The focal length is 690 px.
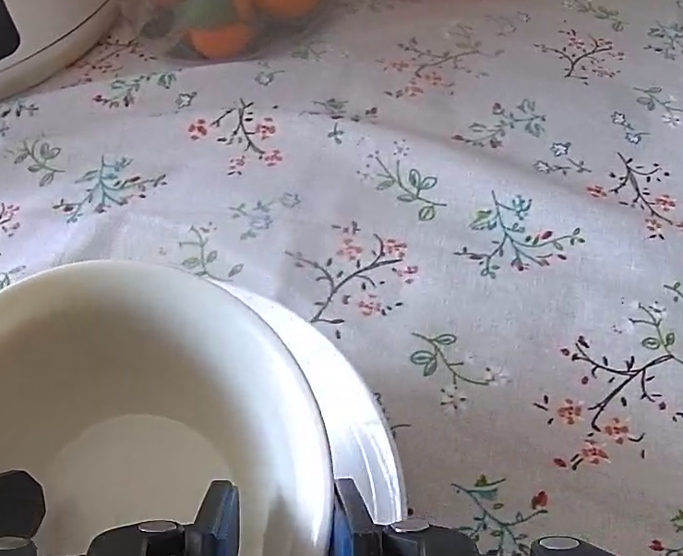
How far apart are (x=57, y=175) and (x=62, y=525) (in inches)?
9.32

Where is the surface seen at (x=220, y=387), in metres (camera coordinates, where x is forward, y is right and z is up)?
(0.148, -0.027, -0.024)

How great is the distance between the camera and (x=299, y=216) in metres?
0.31

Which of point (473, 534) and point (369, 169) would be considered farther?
point (369, 169)

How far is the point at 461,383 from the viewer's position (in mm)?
257

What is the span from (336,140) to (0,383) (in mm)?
219

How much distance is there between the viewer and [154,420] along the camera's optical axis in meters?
0.16

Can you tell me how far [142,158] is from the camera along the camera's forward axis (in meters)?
0.34

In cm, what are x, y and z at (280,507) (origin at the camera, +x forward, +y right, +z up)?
(12.9, -1.2, -4.5)

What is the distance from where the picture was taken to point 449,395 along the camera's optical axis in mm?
254

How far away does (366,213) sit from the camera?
0.31m

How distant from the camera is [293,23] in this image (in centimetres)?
38.0

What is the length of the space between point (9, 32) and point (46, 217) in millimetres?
128

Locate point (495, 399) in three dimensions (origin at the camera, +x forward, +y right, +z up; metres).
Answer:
(0.253, 0.058, -0.045)

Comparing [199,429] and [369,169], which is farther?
[369,169]

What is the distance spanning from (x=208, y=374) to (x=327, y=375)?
50 mm

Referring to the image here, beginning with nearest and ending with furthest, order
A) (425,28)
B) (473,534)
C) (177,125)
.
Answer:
(473,534), (177,125), (425,28)

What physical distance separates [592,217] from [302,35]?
0.656 feet

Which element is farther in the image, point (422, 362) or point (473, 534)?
point (422, 362)

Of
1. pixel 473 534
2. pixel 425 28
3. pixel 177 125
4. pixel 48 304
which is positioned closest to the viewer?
pixel 48 304

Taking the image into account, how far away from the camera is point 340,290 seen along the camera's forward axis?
0.939 ft

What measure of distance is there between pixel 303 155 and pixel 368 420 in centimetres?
18.4

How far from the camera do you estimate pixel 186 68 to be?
37.0 cm
